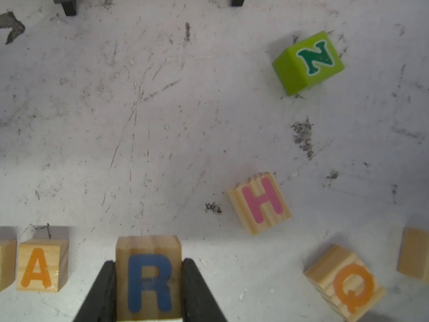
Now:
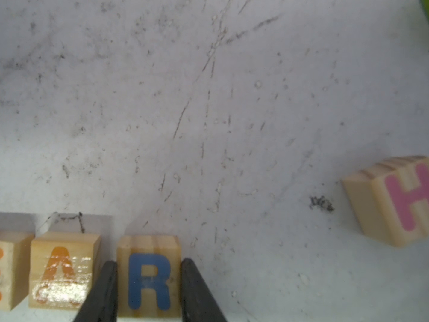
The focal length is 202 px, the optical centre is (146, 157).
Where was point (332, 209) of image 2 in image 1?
[221, 211]
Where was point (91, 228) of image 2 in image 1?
[55, 234]
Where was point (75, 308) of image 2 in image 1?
[42, 288]
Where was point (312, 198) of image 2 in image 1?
[207, 204]
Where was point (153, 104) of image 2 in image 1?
[96, 145]
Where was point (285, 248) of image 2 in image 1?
[190, 241]
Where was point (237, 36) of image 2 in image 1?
[151, 95]
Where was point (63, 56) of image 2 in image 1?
[34, 116]
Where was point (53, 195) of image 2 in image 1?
[29, 212]
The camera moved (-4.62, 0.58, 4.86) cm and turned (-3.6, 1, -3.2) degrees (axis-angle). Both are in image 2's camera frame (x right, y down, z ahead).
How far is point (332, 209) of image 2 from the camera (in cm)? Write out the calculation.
Same point in image 1: (221, 211)
Lens distortion: small
With the camera's turn undone = (221, 211) rotated by (3.6, -1, 3.2) degrees = (213, 201)
Parallax in x = 213 - 332 = -119 px
Pixels from centre = 213 - 146 = 67 px
Depth = (focal length × move right - pixels from centre × move ahead) / parallax = (202 × (-4.62) - 67 × 4.86) / (-119) = (-933.24 - 325.62) / (-119) = -1258.86 / (-119) = 10.6 cm
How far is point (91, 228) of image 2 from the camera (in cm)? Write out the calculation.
Same point in image 1: (55, 234)
Lens distortion: small, but non-square pixels can throw off triangulation
Depth by eye ≈ 10.9 cm
